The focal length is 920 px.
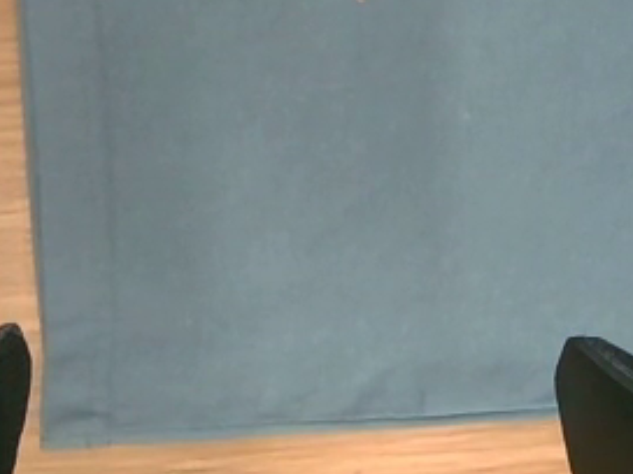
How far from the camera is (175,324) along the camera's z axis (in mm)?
303

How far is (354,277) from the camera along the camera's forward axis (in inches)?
11.87

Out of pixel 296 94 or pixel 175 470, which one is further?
pixel 175 470

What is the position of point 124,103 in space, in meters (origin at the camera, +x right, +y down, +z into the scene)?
(-0.061, -0.042, 0.289)

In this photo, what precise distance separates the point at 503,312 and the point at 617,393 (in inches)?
7.25

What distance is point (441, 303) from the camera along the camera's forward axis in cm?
30.4

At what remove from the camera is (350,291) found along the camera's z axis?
302mm

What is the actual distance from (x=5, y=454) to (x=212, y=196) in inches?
6.52

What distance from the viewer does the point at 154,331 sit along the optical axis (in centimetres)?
30.4

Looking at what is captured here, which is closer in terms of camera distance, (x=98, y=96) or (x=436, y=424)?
(x=98, y=96)

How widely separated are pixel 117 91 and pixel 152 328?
7.8 centimetres

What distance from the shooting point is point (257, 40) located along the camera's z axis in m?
0.29

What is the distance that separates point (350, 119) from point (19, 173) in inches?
4.22

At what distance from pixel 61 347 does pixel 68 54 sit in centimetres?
9.6

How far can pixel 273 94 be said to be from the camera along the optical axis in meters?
0.29

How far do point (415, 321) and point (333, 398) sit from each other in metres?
0.04

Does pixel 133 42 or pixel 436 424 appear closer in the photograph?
pixel 133 42

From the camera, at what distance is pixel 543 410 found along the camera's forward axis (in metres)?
0.31

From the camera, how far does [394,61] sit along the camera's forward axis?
28.8cm

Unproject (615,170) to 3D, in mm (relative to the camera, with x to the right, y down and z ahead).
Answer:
(97, -22, 296)

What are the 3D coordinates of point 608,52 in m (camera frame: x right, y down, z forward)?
(0.093, -0.059, 0.289)
